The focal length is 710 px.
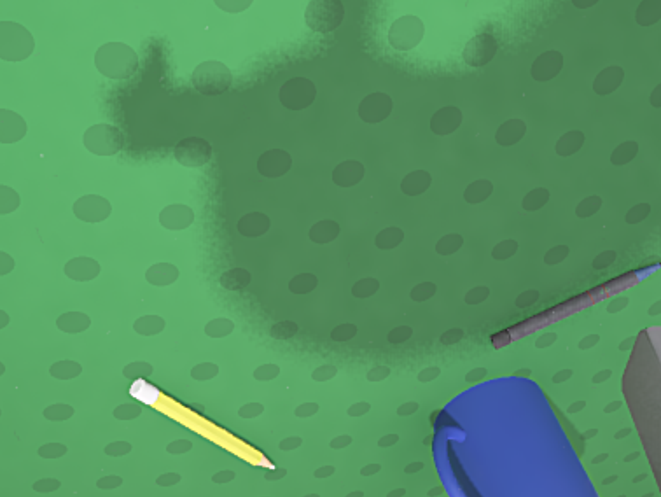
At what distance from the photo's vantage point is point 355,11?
11.97 inches

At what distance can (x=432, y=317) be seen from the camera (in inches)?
18.25

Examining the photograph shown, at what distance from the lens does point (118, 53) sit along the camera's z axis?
0.293 metres

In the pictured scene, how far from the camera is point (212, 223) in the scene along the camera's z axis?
367mm

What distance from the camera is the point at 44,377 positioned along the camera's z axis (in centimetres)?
41.6

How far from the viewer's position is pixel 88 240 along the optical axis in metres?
0.356

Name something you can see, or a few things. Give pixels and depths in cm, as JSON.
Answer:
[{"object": "pencil", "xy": [196, 422], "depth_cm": 46.4}, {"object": "pen", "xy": [572, 305], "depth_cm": 47.8}, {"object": "mug", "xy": [518, 483], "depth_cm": 47.5}]

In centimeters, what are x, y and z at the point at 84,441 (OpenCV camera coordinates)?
(-15.7, 12.3, 46.6)

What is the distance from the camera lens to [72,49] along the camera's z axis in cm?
28.8

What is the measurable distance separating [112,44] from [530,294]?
1.015 feet

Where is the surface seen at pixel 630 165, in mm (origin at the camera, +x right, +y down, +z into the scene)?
(176, -49, 409)

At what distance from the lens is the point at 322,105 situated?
333 mm
